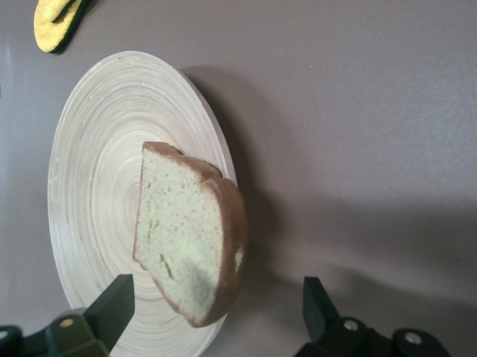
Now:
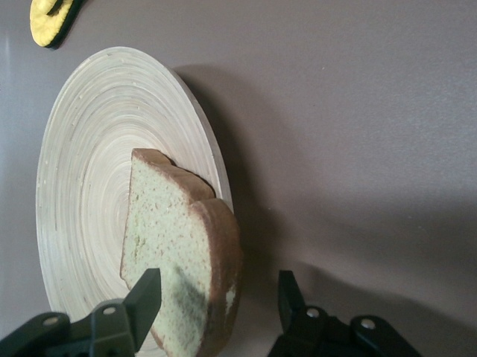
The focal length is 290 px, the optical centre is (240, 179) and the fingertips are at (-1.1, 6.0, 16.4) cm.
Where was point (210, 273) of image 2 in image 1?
[222, 237]
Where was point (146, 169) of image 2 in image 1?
[158, 158]
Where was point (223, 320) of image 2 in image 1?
[233, 277]
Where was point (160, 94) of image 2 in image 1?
[168, 92]
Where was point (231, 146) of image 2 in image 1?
[232, 136]
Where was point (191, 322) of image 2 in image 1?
[206, 282]
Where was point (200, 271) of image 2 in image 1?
[213, 237]
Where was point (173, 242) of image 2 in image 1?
[186, 217]
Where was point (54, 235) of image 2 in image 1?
[66, 228]
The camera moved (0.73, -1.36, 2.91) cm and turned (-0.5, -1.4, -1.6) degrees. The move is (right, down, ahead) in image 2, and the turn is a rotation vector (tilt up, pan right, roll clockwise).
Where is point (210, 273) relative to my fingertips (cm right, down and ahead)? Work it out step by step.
Same point in image 1: (222, 237)
Lens distortion: small
Corrected for the turn = (222, 237) rotated by (0.5, 1.4, 1.6) degrees = (228, 234)
Shift in y = 234 - 273 = -39 px
Pixels from centre = 234 - 179 = 55 px
Depth = (focal length * move down - pixels from centre * move ahead) / shift = (290 * (-1.36) - 55 * 2.91) / (-39) = (-394.4 - 160.05) / (-39) = -554.45 / (-39) = 14.2 cm
Right of the camera = (x - centre x) * depth / focal length = (210 - 240) * 14.2 / 290 = -1.5 cm
Down from the camera = (y - centre y) * depth / focal length = (273 - 179) * 14.2 / 290 = 4.6 cm
Offset = (right, down, depth) - fingertips = (-1.5, 4.6, 14.2) - (-1.1, 6.0, 16.4) = (-0.4, -1.4, -2.2) cm
Is that point where the fingertips would close? maybe
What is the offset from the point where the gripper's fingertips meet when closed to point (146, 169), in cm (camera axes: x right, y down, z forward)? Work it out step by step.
Same point in image 1: (158, 158)
Lens distortion: small
Corrected for the turn = (158, 158) rotated by (0.5, 1.4, 1.6) degrees = (166, 153)
Shift in x = 166 - 146 = 20 px
Pixels from centre = 166 - 240 = -74 px
Depth = (focal length * move right - pixels from centre * move ahead) / shift = (290 * 0.73 - (-74) * 2.91) / 20 = (211.7 - (-215.34)) / 20 = 427.04 / 20 = 21.4 cm
Right of the camera = (x - centre x) * depth / focal length = (146 - 240) * 21.4 / 290 = -6.9 cm
Down from the camera = (y - centre y) * depth / focal length = (169 - 179) * 21.4 / 290 = -0.7 cm
Offset = (right, down, depth) - fingertips = (-6.9, -0.7, 21.4) - (-1.1, 6.0, 16.4) = (-5.8, -6.7, 5.0) cm
Is that point where the fingertips would close? no
